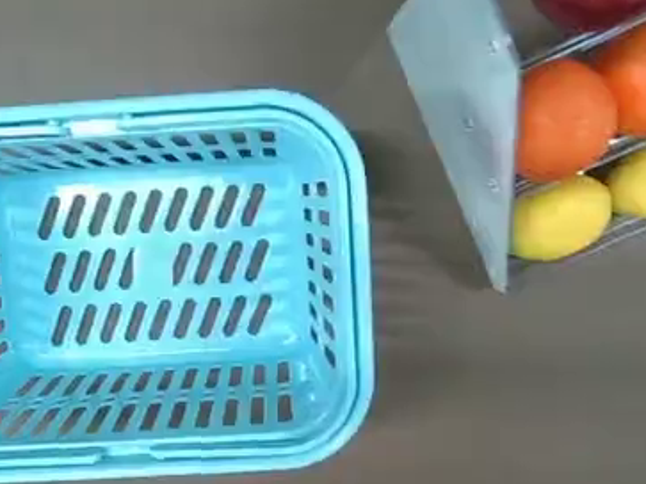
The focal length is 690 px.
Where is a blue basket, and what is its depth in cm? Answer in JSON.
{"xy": [102, 290], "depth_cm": 60.3}
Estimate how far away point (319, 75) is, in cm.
56.8
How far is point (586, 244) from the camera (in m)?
0.54
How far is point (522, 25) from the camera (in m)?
0.40
